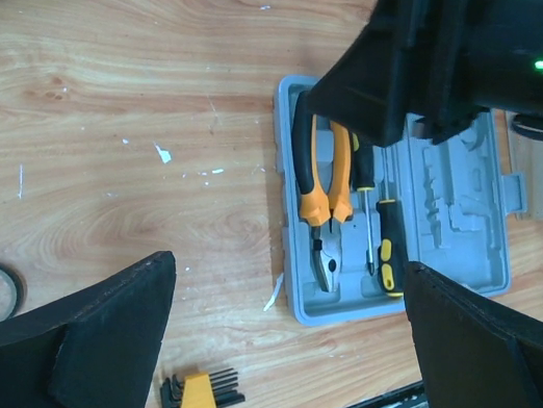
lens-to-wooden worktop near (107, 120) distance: 12 inches
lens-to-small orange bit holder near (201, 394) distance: 11 inches
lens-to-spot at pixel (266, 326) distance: 13 inches
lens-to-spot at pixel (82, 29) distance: 12 inches
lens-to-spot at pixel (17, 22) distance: 11 inches
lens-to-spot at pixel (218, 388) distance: 12 inches
